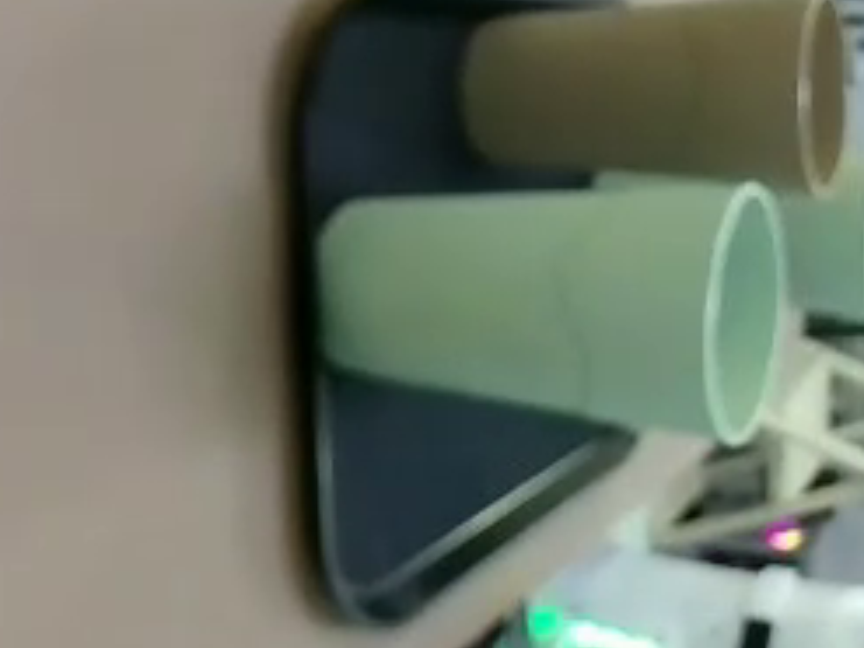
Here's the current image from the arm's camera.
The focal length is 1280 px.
**Which side of the image would the brown cup at (725,89) move toward on its way to the pale mint green cup at (592,302), the left or the right?
(A) left
(B) right**
(A) left

**quick one: in the image, would the brown cup at (725,89) go down or up to get to the pale mint green cup at (592,302)?
(A) up
(B) down**
(B) down

**Is the pale mint green cup at (592,302) wider than 4 centimeters in width?
(A) Yes
(B) No**
(A) Yes

